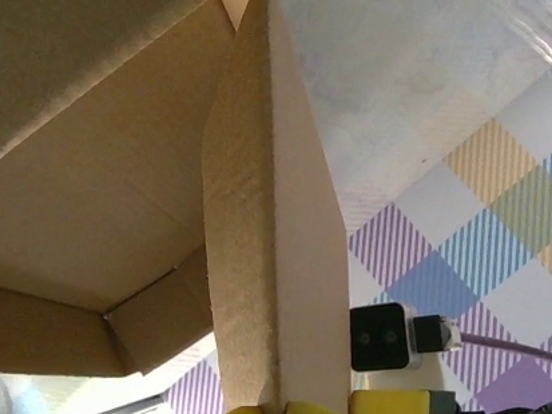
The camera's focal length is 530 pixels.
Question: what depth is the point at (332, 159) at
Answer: 38.4 cm

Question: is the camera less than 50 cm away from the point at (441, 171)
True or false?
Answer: false

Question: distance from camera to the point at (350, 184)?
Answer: 47.4 cm

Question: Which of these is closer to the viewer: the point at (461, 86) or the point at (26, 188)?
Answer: the point at (26, 188)

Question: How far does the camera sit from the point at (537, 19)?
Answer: 44.1 cm

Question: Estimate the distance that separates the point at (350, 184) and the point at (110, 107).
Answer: 31.6 cm

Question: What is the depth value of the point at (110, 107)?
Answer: 18.4 cm

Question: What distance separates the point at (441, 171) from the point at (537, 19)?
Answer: 30.2 cm

